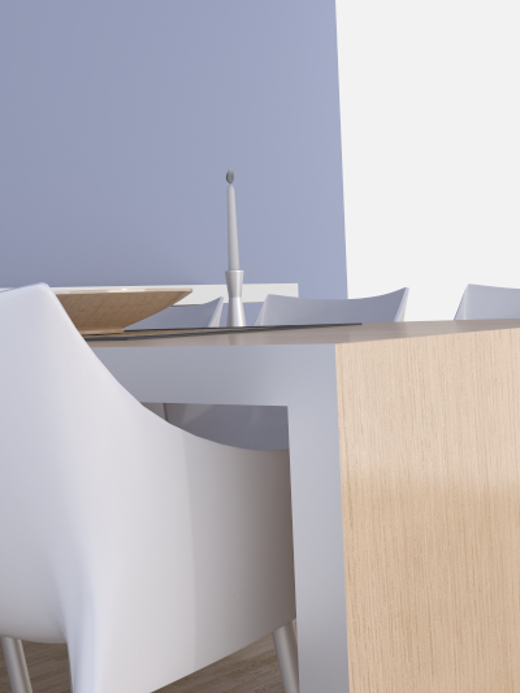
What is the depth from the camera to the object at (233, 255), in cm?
250.2
